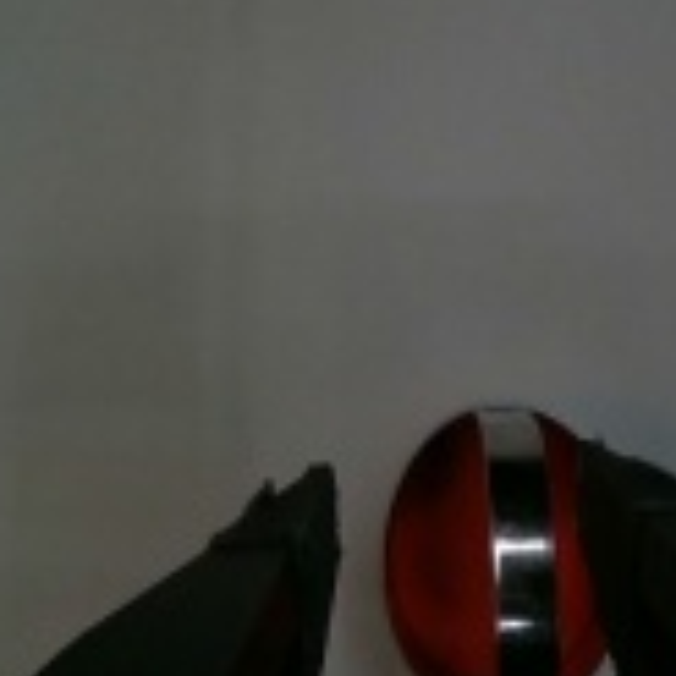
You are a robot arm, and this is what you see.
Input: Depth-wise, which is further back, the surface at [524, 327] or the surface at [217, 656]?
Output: The surface at [524, 327]
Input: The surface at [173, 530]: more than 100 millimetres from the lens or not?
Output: Yes
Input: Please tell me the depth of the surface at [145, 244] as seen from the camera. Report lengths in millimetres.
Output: Approx. 235 millimetres
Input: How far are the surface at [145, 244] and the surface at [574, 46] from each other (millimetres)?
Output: Approx. 121 millimetres
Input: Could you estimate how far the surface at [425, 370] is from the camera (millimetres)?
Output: Approx. 228 millimetres
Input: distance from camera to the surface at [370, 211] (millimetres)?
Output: Approx. 231 millimetres
